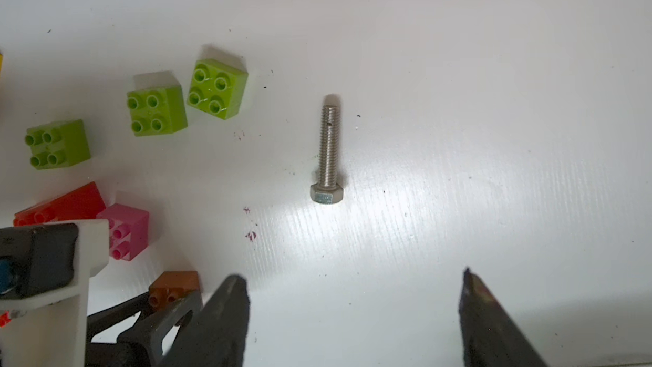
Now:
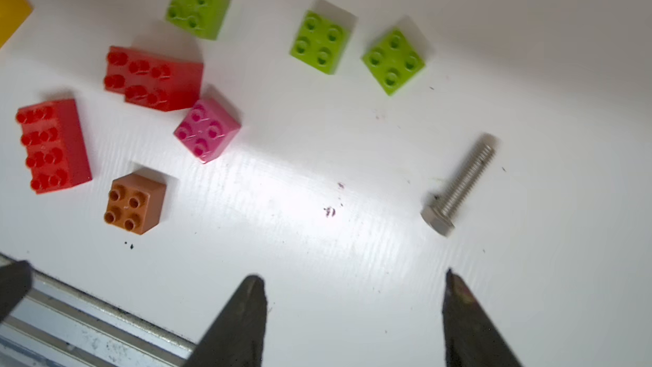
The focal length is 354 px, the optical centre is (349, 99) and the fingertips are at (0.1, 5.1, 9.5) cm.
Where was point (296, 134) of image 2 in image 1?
[193, 190]
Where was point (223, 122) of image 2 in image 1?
[129, 219]
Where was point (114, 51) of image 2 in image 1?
[19, 216]
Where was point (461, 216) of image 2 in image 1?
[346, 174]
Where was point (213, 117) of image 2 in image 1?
[119, 221]
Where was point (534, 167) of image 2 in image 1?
[379, 98]
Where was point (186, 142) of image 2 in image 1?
[113, 254]
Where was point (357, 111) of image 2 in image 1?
[222, 143]
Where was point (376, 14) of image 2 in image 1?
[183, 58]
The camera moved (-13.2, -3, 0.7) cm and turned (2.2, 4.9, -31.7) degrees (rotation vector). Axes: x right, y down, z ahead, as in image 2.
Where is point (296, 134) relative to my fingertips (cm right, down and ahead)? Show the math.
Match in image 1: (193, 190)
Lens distortion: small
Without the rotation = (193, 190) rotated by (-2.2, -4.9, 31.7) degrees = (125, 99)
Parallax in x = 125 - 296 = -171 px
Pixels from centre = 125 - 349 = -224 px
Depth = (focal length * move right - pixels from centre * move ahead) / parallax = (354 * (-13.2) - (-224) * 0.7) / (-171) = (-4672.8 - (-156.8)) / (-171) = -4516 / (-171) = 26.4 cm
Right of the camera = (x - centre x) * depth / focal length = (296 - 349) * 26.4 / 354 = -4.0 cm
Down from the camera = (y - centre y) * depth / focal length = (134 - 99) * 26.4 / 354 = 2.6 cm
Offset = (right, down, depth) - fingertips = (-4.0, 2.6, 26.4) - (0.1, 5.1, 9.5) = (-4.1, -2.5, 16.9) cm
Between the fingers? no
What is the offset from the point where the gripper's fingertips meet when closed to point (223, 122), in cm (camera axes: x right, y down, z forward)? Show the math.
Match in image 1: (129, 219)
Lens distortion: small
Without the rotation = (129, 219) rotated by (-2.2, -4.9, 31.7) degrees = (47, 89)
Parallax in x = 47 - 223 = -176 px
Pixels from centre = 47 - 349 = -302 px
Depth = (focal length * move right - pixels from centre * move ahead) / parallax = (354 * (-13.2) - (-302) * 0.7) / (-176) = (-4672.8 - (-211.4)) / (-176) = -4461.4 / (-176) = 25.3 cm
Right of the camera ~ -9.1 cm
Down from the camera ~ 1.5 cm
Offset = (right, down, depth) - fingertips = (-9.1, 1.5, 25.3) - (0.1, 5.1, 9.5) = (-9.2, -3.6, 15.8) cm
Between the fingers? no
